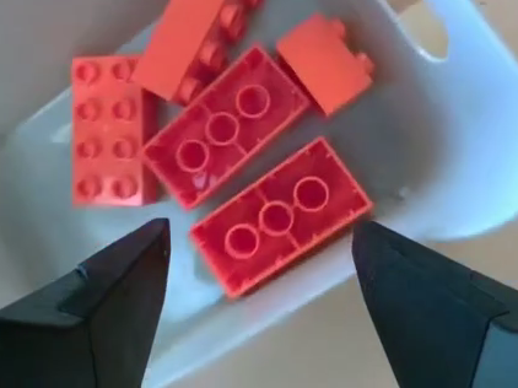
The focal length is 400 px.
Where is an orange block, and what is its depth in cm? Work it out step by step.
Location: (113, 118)
Endpoints: (114, 56), (115, 205)
Size in pixels = √((115 − 114)² + (205 − 56)²) = 149 px
Actual size ≈ 6.3 cm
Depth = focal length × actual size ÷ size in pixels = 400 × 6.3 ÷ 149 = 16.9 cm
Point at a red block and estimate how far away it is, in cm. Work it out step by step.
Location: (307, 199)
Endpoints: (211, 268), (347, 171)
Size in pixels = √((347 − 211)² + (268 − 171)²) = 167 px
Actual size ≈ 6.4 cm
Depth = focal length × actual size ÷ size in pixels = 400 × 6.4 ÷ 167 = 15.3 cm
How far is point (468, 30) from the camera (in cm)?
9.4
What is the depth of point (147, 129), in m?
0.171
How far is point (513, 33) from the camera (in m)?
0.160
